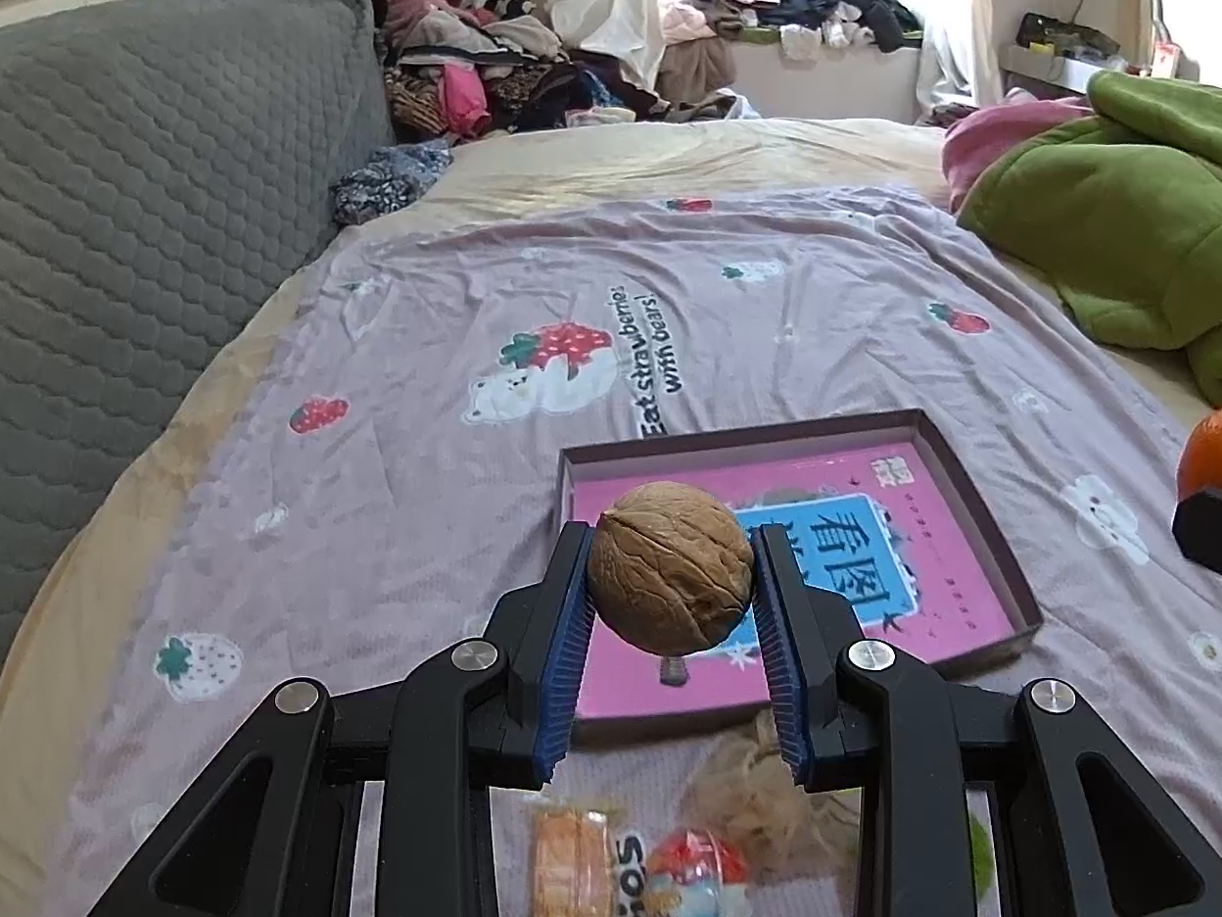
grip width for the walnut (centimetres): 3
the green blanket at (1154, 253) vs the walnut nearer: walnut
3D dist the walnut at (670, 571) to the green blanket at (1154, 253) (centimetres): 74
